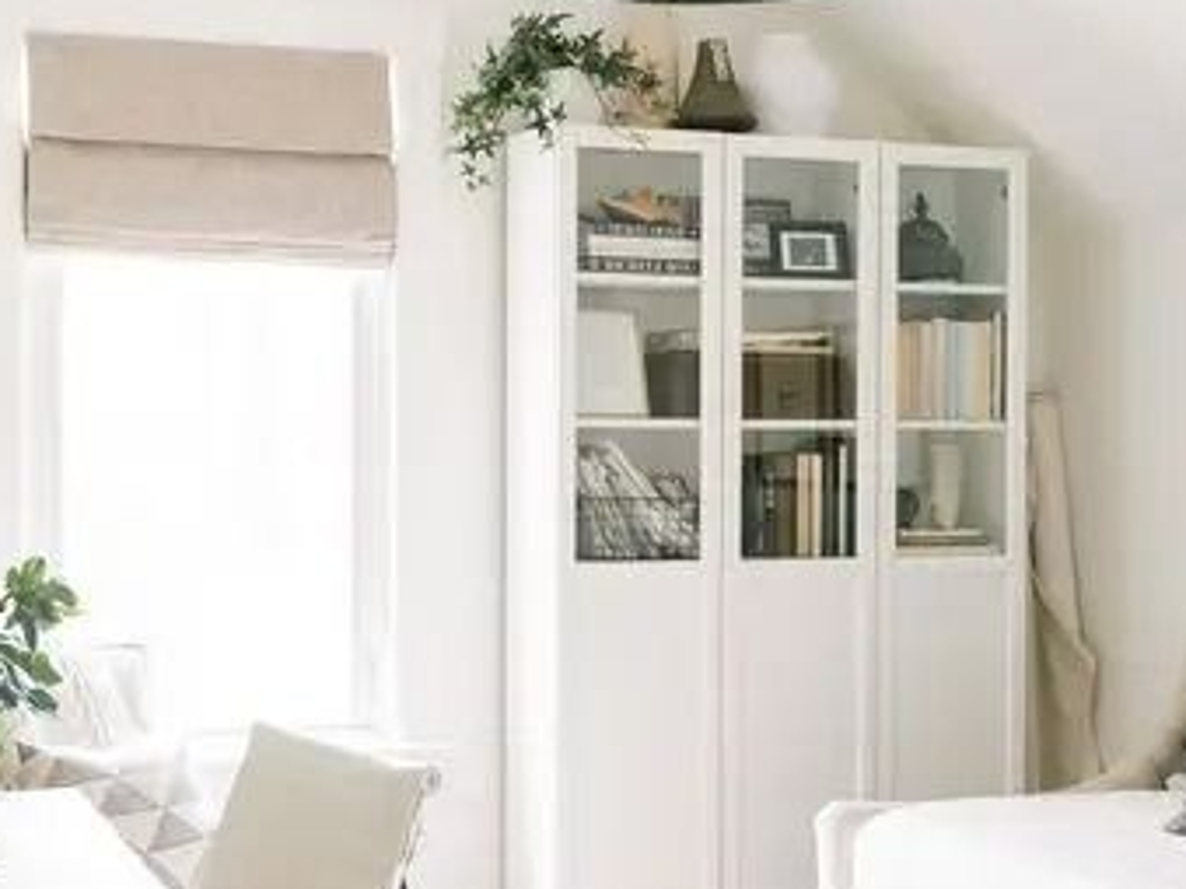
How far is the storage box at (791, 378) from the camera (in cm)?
470.3
